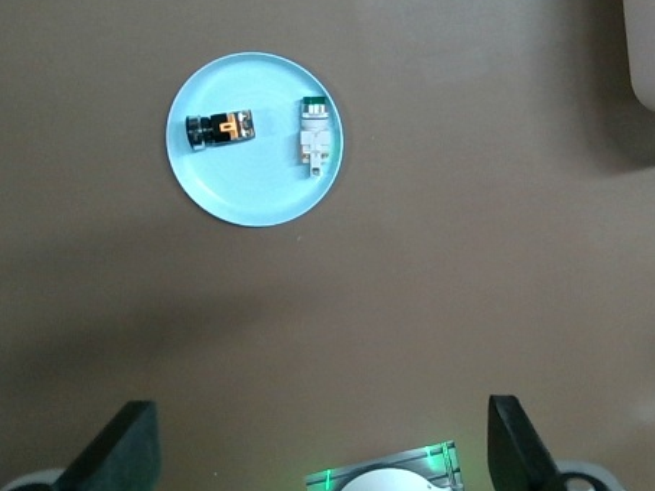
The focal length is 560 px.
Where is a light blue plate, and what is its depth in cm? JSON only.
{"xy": [250, 184], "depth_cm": 61.5}
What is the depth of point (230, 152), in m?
0.606
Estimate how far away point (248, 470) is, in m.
0.705
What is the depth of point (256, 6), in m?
0.576
